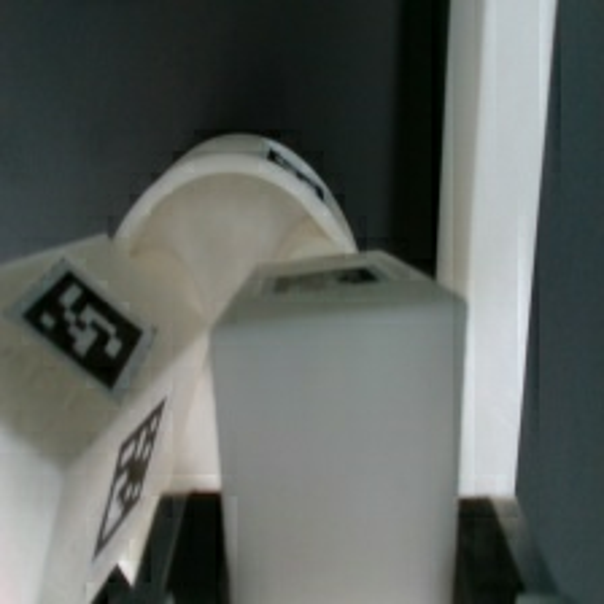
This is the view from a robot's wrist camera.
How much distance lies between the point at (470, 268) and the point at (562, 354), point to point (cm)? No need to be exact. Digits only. 7
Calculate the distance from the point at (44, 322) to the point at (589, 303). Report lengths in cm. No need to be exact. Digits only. 18
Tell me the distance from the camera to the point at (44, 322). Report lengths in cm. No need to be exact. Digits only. 9
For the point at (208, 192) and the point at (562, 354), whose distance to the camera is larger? point at (562, 354)
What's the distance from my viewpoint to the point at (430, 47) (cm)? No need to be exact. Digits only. 15
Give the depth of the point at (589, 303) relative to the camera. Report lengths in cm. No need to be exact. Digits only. 17
